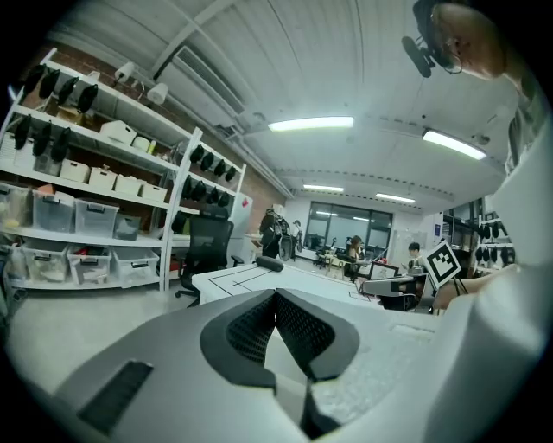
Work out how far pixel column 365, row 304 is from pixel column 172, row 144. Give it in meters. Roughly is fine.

2.6m.

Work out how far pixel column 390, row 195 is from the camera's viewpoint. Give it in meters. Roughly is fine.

3.0m.

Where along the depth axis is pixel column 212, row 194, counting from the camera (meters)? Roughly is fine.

1.7m.

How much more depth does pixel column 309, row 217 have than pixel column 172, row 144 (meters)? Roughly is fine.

4.0m.

